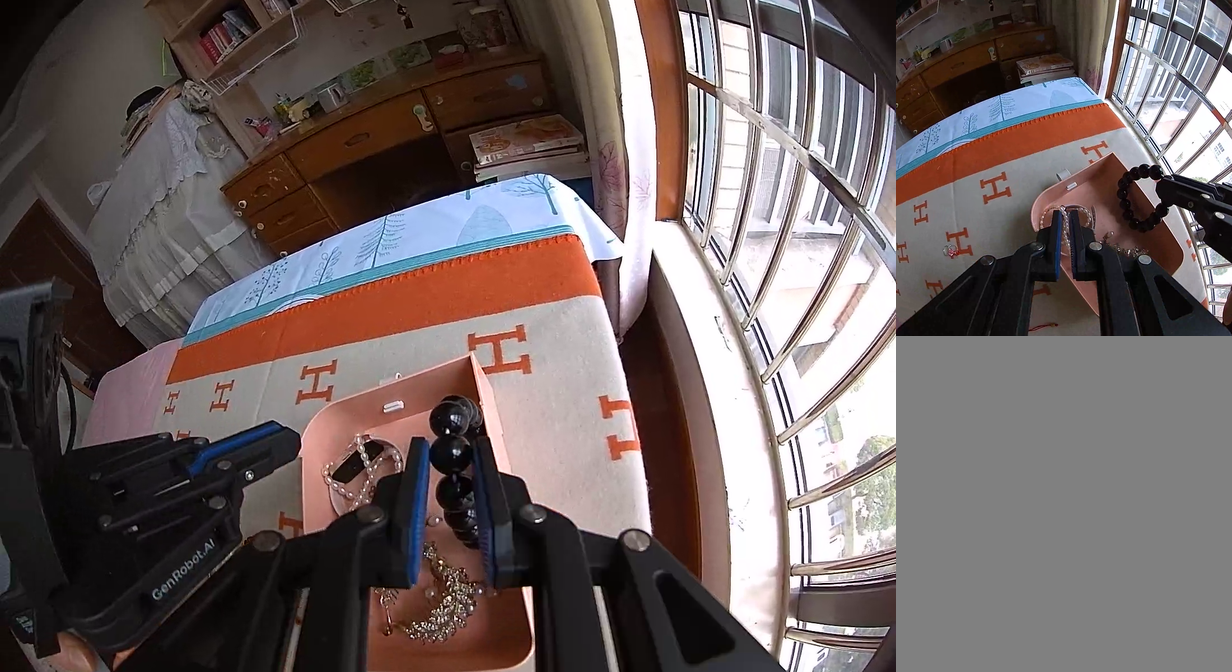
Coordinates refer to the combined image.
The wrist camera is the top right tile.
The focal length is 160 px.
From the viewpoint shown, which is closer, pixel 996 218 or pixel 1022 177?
pixel 996 218

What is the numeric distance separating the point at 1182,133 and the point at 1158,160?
196mm

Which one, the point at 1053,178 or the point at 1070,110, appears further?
the point at 1070,110

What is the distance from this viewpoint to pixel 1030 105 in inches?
12.78

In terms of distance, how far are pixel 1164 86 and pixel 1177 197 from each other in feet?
4.903

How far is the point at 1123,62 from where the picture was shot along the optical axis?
66.3cm

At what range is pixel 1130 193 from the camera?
0.201 metres

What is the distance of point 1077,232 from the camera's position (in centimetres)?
9.2

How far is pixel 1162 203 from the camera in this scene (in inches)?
5.00

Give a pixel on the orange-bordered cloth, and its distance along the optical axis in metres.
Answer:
(1011, 144), 0.268 metres

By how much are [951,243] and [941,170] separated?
5.68 inches

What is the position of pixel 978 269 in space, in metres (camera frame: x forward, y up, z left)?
(0.056, -0.047, 0.041)

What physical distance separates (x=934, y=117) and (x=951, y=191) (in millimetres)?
1012

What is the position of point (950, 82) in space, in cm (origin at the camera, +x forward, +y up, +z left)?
(73.1, 57.6, 73.6)

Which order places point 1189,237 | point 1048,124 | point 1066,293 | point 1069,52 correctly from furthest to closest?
point 1069,52 → point 1048,124 → point 1189,237 → point 1066,293

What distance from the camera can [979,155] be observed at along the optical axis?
0.258 metres

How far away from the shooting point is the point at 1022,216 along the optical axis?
208 mm

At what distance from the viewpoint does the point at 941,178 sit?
234 millimetres
